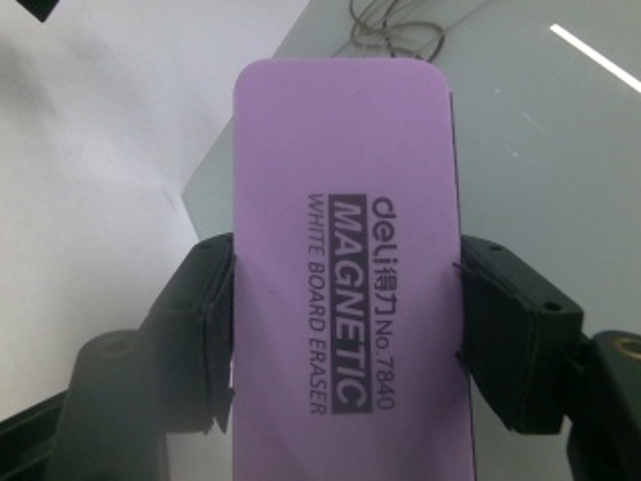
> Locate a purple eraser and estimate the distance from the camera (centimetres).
(x=347, y=249), 8.2 centimeters
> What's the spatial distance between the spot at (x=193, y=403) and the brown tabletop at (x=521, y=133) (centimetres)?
No brown tabletop in view
